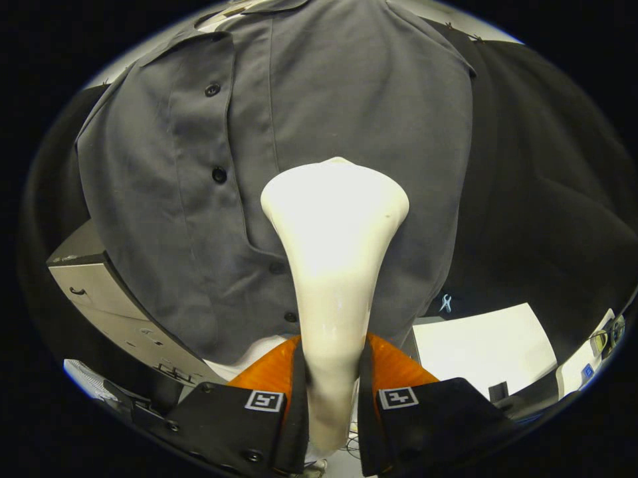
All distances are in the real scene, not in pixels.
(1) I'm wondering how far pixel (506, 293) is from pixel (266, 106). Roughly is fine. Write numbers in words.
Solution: One hundred thirty-two centimetres.
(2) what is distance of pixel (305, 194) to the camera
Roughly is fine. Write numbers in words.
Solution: Fourteen centimetres.
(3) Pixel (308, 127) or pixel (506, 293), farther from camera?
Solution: Pixel (506, 293).
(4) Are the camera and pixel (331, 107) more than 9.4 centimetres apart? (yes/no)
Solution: Yes.
